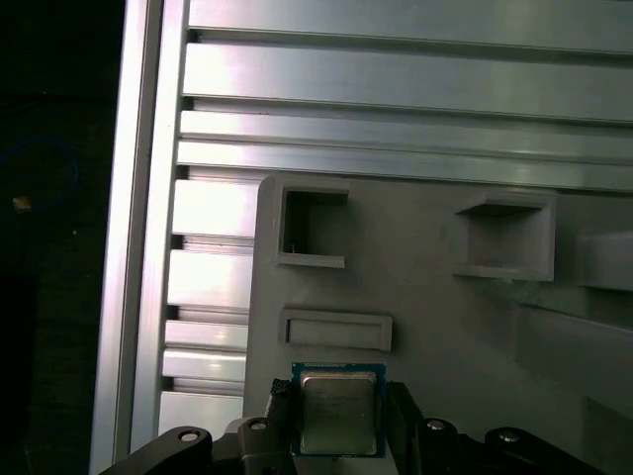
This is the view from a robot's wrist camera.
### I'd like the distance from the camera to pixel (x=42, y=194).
It's about 109.9 cm away.

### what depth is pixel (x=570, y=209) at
About 21.4 cm from the camera.

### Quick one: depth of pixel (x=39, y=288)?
Around 108.9 cm.

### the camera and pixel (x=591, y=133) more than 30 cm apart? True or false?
false

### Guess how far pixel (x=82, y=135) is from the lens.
The camera is 110.2 cm from pixel (x=82, y=135).

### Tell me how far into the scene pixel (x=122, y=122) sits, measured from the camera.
The camera is 22.3 cm from pixel (x=122, y=122).

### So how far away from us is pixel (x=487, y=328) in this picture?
I'd estimate 21.1 cm.

